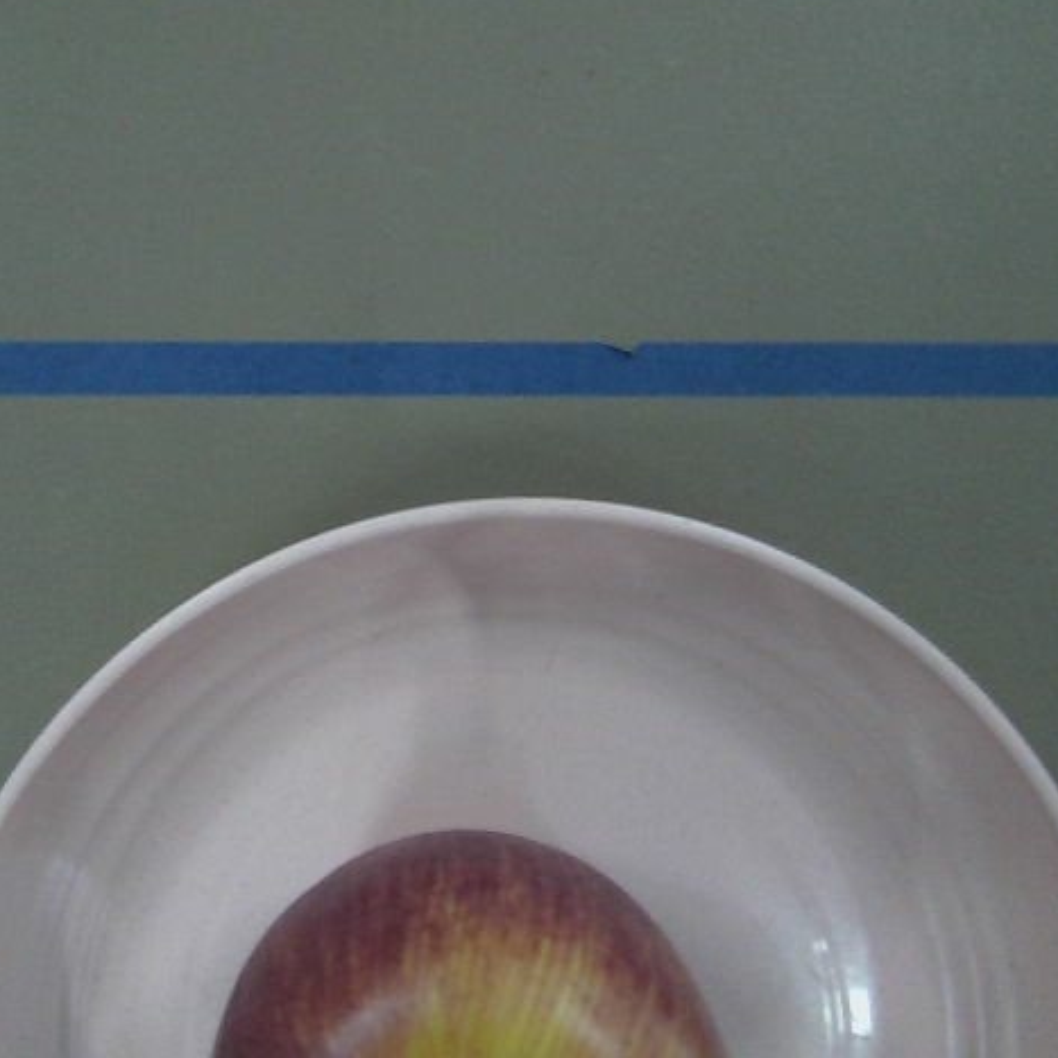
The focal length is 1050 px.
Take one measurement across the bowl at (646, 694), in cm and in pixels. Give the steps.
Physical size ~ 16.6 cm
Edge pixels: (10, 778), (1047, 778)
Size in pixels = 1047 - 10 = 1037 px
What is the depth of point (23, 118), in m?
0.196
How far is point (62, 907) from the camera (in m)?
0.183
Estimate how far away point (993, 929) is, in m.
0.180
